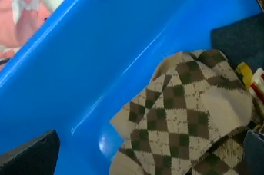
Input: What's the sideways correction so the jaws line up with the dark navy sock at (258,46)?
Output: right by 0.112 m
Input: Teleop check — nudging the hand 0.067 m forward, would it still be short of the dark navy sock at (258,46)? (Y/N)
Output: Y
